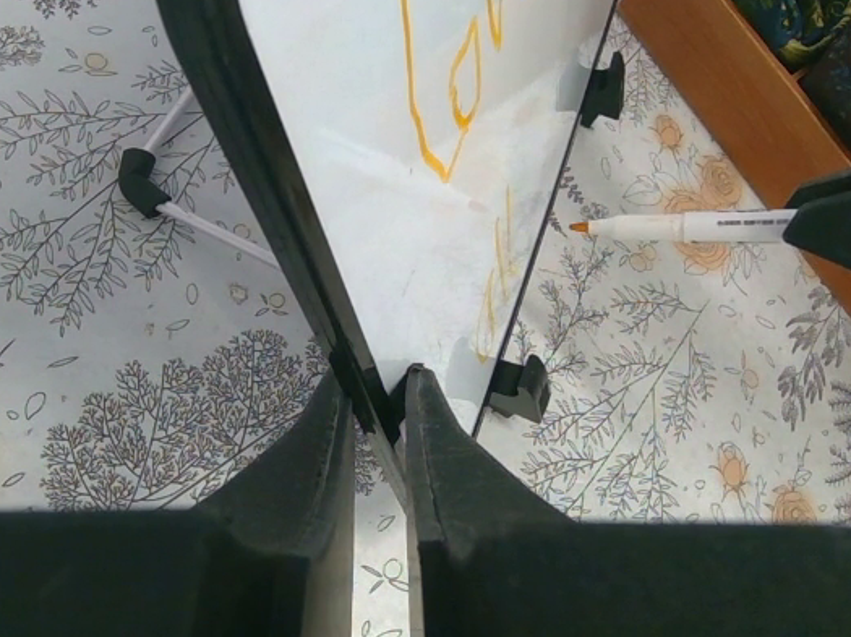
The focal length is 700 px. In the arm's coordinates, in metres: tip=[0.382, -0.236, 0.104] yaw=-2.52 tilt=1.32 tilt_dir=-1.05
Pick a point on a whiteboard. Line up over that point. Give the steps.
Whiteboard: at (427, 4)
Where the gripper would land: (281, 461)
Gap right in the picture ≈ -0.015 m, after correcting for the viewing angle (in raw pixels, the point is right of the landing spot)
Gap up in the picture ≈ 0.046 m
Picture right, in the arm's axes = (cos(yaw), sin(yaw)) = (cos(-2.52), sin(-2.52)) = (-0.813, -0.582)
Picture up, in the arm's axes = (-sin(yaw), cos(yaw)) = (0.582, -0.813)
Move = gap right * picture right + gap up * picture up = -0.015 * (-0.813, -0.582) + 0.046 * (0.582, -0.813) = (0.039, -0.029) m
New position = tip + move = (0.382, -0.236) + (0.039, -0.029) = (0.421, -0.265) m
Distance to move = sqrt(0.039^2 + (-0.029)^2) = 0.049 m
Lined up to begin with (within 0.02 m)? 0.049 >= 0.02, so no
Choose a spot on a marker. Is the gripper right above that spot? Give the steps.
Marker: at (697, 226)
Where the gripper would land: (281, 461)
Gap right in the picture ≈ 0.104 m
Gap up in the picture ≈ 0.063 m
Picture right, in the arm's axes = (cos(yaw), sin(yaw)) = (cos(-2.52), sin(-2.52)) = (-0.813, -0.582)
Picture up, in the arm's axes = (-sin(yaw), cos(yaw)) = (0.582, -0.813)
Move = gap right * picture right + gap up * picture up = 0.104 * (-0.813, -0.582) + 0.063 * (0.582, -0.813) = (-0.048, -0.112) m
New position = tip + move = (0.382, -0.236) + (-0.048, -0.112) = (0.334, -0.348) m
Distance to move = sqrt((-0.048)^2 + (-0.112)^2) = 0.122 m
Lined up (within 0.02 m)? 0.122 >= 0.02, so no
